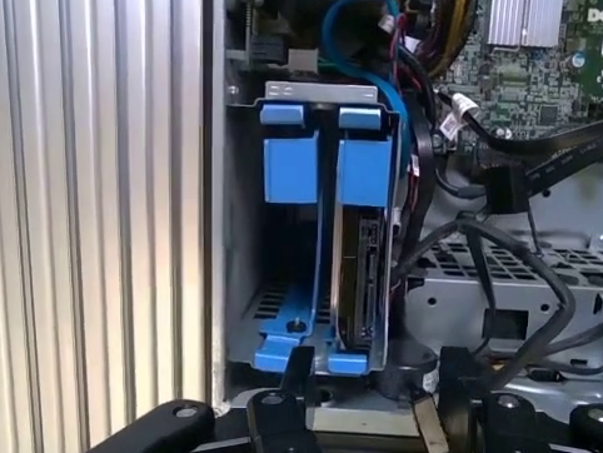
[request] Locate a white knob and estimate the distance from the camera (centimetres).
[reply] White knob not found.
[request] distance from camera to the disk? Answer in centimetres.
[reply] 21.1 centimeters.
